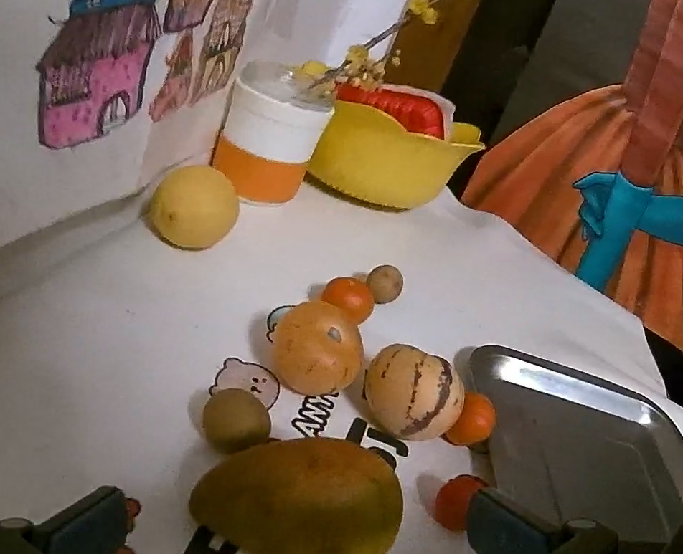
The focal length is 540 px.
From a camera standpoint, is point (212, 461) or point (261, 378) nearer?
point (212, 461)

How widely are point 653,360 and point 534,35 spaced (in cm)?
53.9

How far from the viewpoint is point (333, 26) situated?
0.613 meters

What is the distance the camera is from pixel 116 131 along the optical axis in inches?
10.65

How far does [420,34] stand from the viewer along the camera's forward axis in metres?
0.619

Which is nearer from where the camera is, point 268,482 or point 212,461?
point 268,482

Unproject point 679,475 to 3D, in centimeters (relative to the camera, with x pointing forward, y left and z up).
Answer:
(32.9, -26.5, -13.9)

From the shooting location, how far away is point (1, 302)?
0.767ft

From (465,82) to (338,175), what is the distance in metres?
0.452

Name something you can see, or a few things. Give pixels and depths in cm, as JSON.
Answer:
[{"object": "striped melon", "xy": [410, 390], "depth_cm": 24.7}, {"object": "lemon", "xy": [194, 206], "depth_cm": 32.4}, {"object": "worktop", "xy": [41, 383], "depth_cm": 20.6}, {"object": "yellow bowl", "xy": [384, 160], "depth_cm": 48.2}, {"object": "mango", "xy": [298, 509], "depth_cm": 15.8}]

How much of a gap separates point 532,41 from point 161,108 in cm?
69.2

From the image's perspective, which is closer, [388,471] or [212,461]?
[388,471]

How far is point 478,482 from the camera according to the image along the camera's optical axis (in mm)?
254

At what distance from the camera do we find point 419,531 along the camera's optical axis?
221 mm

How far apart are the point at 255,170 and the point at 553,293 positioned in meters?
0.345

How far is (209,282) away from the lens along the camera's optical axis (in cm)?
32.4

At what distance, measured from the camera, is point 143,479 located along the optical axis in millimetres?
190

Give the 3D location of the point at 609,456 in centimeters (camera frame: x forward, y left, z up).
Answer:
(32.8, -19.3, -11.9)
